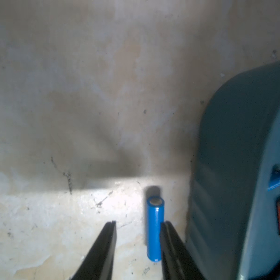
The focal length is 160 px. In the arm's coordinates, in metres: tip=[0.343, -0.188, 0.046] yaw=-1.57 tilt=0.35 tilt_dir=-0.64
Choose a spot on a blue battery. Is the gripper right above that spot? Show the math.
Blue battery: pixel (153, 227)
Where the gripper would land: (135, 200)
Gap right in the picture ≈ 0.012 m
Gap up in the picture ≈ -0.016 m
Picture right, in the arm's axes = (cos(yaw), sin(yaw)) = (cos(-1.57), sin(-1.57)) = (0.001, -1.000)
Picture up, in the arm's axes = (-sin(yaw), cos(yaw)) = (1.000, 0.001)
Move = gap right · picture right + gap up · picture up = 0.012 · (0.001, -1.000) + (-0.016) · (1.000, 0.001) = (-0.016, -0.012) m
Target = tip + move = (0.343, -0.188) + (-0.016, -0.012) = (0.327, -0.200) m
Length of the move = √((-0.016)² + (-0.012)²) = 0.02000 m
Lined up (within 0.02 m)? 0.02000 ≥ 0.02, so no
